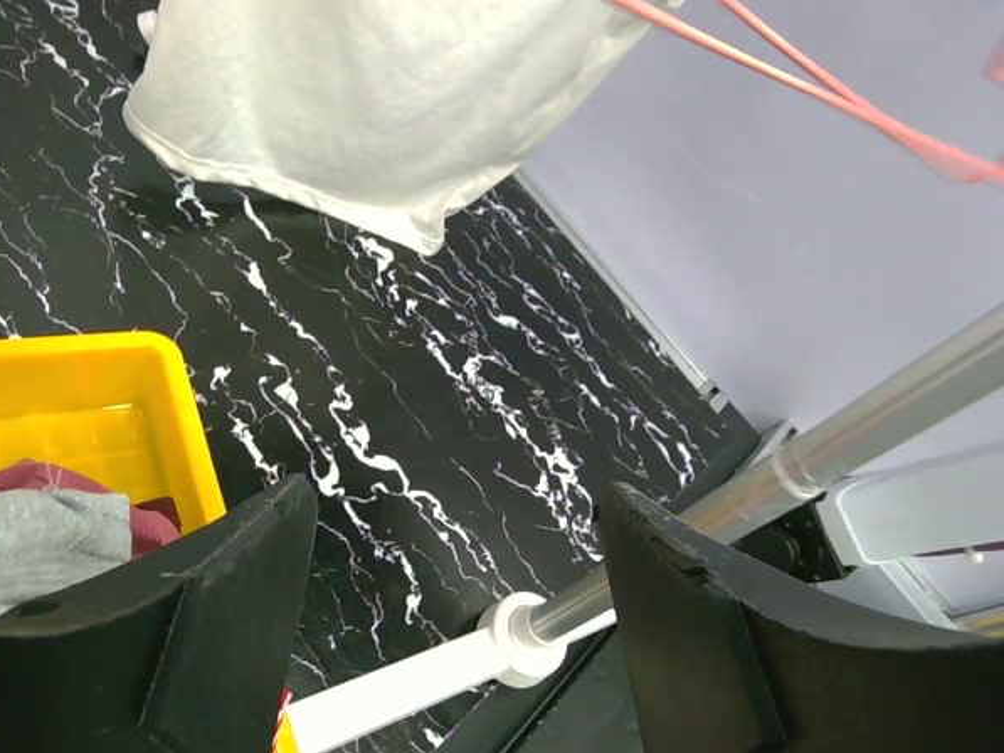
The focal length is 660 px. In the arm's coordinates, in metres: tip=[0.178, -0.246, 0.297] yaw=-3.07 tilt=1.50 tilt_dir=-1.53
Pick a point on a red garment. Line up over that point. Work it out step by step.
Red garment: at (153, 520)
Spot straight below the gripper: (223, 719)
Gap right in the picture ~ -0.063 m
Gap up in the picture ~ 0.065 m
Picture right, in the arm's axes = (cos(yaw), sin(yaw)) = (cos(-3.07), sin(-3.07)) = (-0.997, -0.072)
Picture up, in the arm's axes = (-sin(yaw), cos(yaw)) = (0.072, -0.997)
Move = gap right * picture right + gap up * picture up = -0.063 * (-0.997, -0.072) + 0.065 * (0.072, -0.997) = (0.067, -0.060) m
New position = tip + move = (0.178, -0.246) + (0.067, -0.060) = (0.245, -0.306) m
Length of the move = sqrt(0.067**2 + (-0.060)**2) = 0.090 m
Already lined up (within 0.02 m)? 0.090 >= 0.02, so no
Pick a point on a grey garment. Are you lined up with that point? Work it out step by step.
Grey garment: at (4, 550)
Spot straight below the gripper: (223, 719)
Gap right in the picture ~ -0.093 m
Gap up in the picture ~ -0.003 m
Picture right, in the arm's axes = (cos(yaw), sin(yaw)) = (cos(-3.07), sin(-3.07)) = (-0.997, -0.072)
Picture up, in the arm's axes = (-sin(yaw), cos(yaw)) = (0.072, -0.997)
Move = gap right * picture right + gap up * picture up = -0.093 * (-0.997, -0.072) + (-0.003) * (0.072, -0.997) = (0.093, 0.010) m
New position = tip + move = (0.178, -0.246) + (0.093, 0.010) = (0.271, -0.236) m
Length of the move = sqrt(0.093**2 + 0.010**2) = 0.094 m
Lined up (within 0.02 m)? 0.094 >= 0.02, so no
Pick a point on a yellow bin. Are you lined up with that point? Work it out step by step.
Yellow bin: at (98, 404)
Spot straight below the gripper: (223, 719)
Gap right in the picture ~ -0.115 m
Gap up in the picture ~ 0.166 m
Picture right, in the arm's axes = (cos(yaw), sin(yaw)) = (cos(-3.07), sin(-3.07)) = (-0.997, -0.072)
Picture up, in the arm's axes = (-sin(yaw), cos(yaw)) = (0.072, -0.997)
Move = gap right * picture right + gap up * picture up = -0.115 * (-0.997, -0.072) + 0.166 * (0.072, -0.997) = (0.127, -0.157) m
New position = tip + move = (0.178, -0.246) + (0.127, -0.157) = (0.305, -0.403) m
Length of the move = sqrt(0.127**2 + (-0.157)**2) = 0.202 m
Lined up (within 0.02 m)? 0.202 >= 0.02, so no
